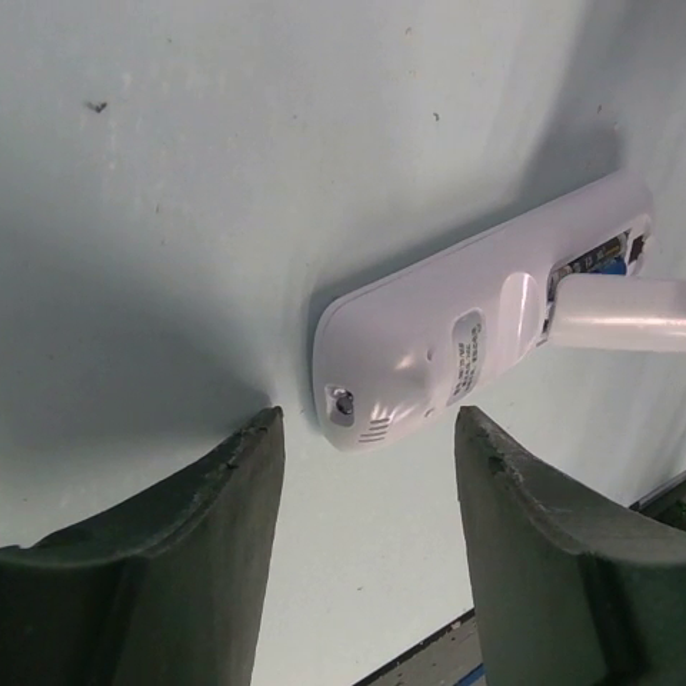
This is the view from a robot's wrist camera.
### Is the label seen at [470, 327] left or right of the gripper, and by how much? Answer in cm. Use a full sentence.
The lateral move that lines the hand up with the label seen at [470, 327] is 2.7 cm to the right.

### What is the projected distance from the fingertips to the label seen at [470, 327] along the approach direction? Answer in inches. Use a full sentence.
Ignoring sideways offset, the label seen at [470, 327] is ahead of the fingertips along the gripper's axis by 0.8 in.

